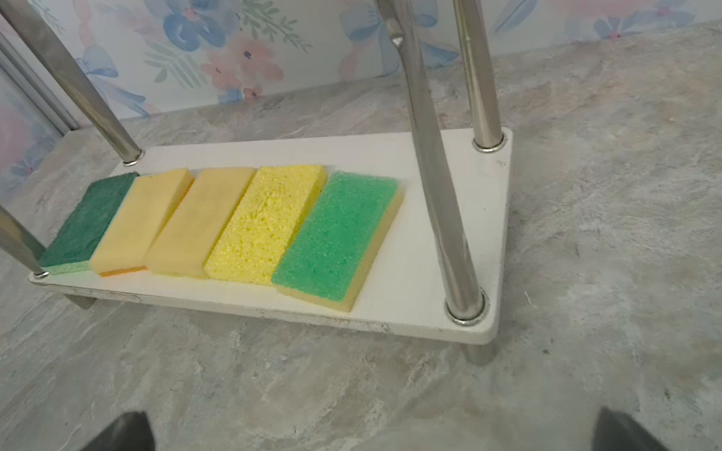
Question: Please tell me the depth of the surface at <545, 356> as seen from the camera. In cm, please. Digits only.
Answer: 36.5

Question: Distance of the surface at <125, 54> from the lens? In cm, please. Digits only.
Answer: 78.5

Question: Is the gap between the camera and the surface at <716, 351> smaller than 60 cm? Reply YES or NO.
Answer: YES

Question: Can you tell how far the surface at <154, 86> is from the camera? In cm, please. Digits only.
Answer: 82.2

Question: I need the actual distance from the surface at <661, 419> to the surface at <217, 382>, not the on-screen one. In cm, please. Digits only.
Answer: 35.3

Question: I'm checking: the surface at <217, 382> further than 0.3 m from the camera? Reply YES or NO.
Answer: YES

